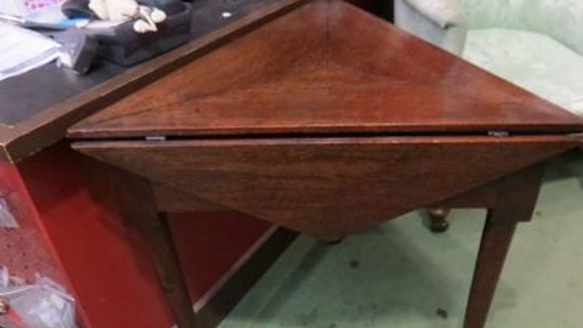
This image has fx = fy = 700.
farthest of the wooden triangular table and the chair cushion = chair cushion
range to the green tufted armchair (m) = 2.13
the chair cushion at pixel x=553, y=72 distance from the green tufted armchair at pixel x=533, y=20 (m) = 0.31
